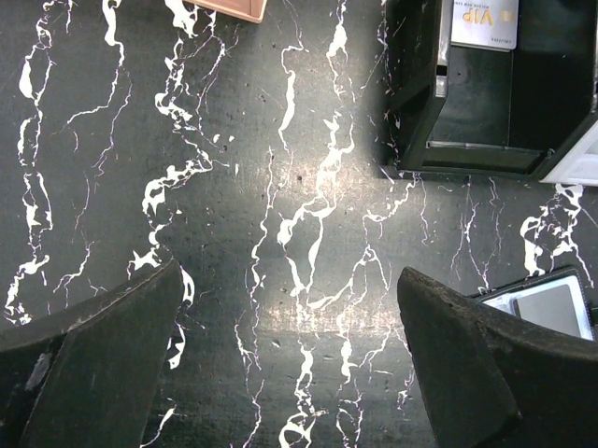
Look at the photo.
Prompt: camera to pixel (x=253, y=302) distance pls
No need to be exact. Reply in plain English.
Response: Somewhere near 12 inches.

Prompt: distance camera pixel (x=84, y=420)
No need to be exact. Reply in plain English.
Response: 3 inches from the camera.

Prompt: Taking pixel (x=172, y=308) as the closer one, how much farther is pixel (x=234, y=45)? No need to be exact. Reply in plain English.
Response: Estimated 6 inches.

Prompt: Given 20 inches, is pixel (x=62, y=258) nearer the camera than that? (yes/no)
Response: Yes.

